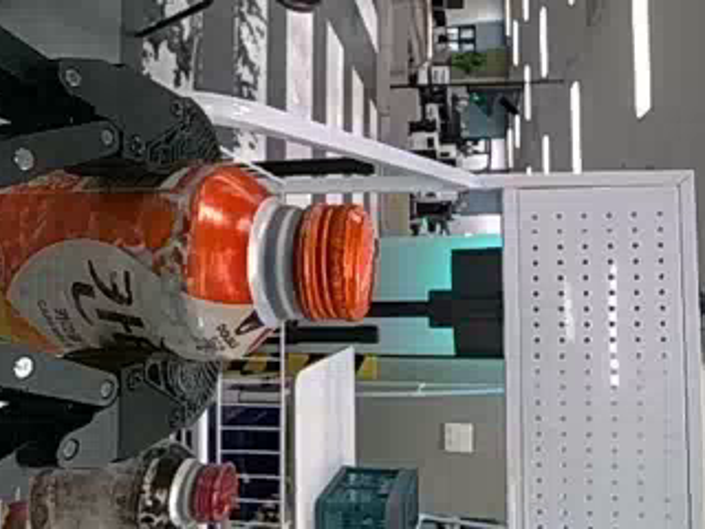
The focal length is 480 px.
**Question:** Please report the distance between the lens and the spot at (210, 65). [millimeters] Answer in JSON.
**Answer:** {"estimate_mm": 2300}

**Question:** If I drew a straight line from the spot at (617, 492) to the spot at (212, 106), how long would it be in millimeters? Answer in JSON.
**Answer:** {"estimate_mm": 512}

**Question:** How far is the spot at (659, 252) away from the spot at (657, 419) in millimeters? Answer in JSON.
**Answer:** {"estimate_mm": 171}

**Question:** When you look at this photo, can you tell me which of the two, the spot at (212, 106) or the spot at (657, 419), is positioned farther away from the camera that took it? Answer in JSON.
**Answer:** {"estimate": "spot at (657, 419)"}

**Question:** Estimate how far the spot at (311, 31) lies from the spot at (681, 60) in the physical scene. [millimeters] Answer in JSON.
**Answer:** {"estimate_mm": 2697}

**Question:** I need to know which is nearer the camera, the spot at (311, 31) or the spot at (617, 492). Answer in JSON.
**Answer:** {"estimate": "spot at (617, 492)"}

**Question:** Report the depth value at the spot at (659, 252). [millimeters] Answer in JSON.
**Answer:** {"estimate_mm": 462}

